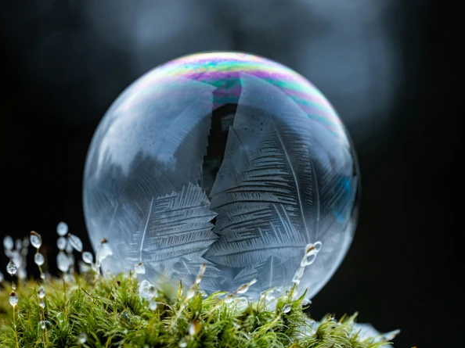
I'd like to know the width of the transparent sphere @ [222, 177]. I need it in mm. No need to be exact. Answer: My estimate is 37 mm.
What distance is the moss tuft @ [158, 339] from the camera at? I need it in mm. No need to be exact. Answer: Somewhere near 92 mm.
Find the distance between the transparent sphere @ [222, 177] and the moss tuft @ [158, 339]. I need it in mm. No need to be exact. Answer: Around 24 mm.
